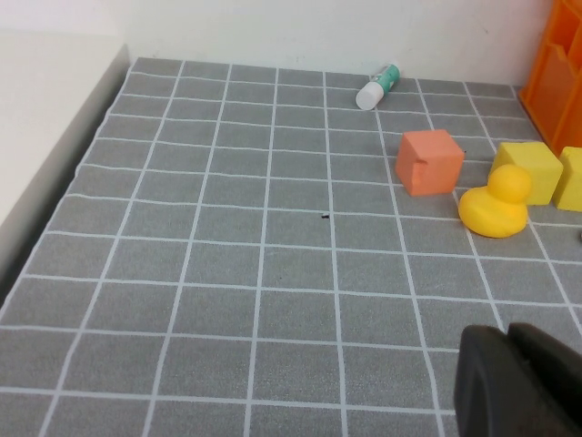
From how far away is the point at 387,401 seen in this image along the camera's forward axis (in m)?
0.315

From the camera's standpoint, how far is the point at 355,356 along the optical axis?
33.7 centimetres

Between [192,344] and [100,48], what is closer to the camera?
[192,344]

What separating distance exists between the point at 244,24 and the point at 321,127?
16.0 centimetres

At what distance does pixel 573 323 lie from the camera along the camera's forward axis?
1.205 feet

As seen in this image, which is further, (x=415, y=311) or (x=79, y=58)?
(x=79, y=58)

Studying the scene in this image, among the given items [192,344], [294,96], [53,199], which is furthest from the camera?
[294,96]

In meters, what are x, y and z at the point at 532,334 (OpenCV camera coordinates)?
(0.046, 0.021, 0.105)

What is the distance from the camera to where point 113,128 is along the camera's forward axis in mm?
520

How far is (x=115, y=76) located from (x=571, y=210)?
474mm

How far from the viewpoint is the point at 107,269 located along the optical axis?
1.250 ft

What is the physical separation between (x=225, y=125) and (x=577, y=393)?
0.480 meters

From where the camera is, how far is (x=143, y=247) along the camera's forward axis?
15.76 inches

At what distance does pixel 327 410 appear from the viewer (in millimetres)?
309

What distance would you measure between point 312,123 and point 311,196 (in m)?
0.120

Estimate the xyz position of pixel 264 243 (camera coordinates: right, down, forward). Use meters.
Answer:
(-0.017, 0.015, 0.411)

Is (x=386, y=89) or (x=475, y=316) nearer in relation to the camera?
(x=475, y=316)

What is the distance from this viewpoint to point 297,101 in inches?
22.95

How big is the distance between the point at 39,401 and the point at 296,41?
458mm

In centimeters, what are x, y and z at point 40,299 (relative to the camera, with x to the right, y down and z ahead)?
(-16.0, 4.9, 35.9)

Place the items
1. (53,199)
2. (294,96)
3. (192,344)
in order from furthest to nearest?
(294,96) > (53,199) > (192,344)

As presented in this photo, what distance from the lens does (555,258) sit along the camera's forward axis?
0.417 metres

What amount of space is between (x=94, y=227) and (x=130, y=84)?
0.762ft
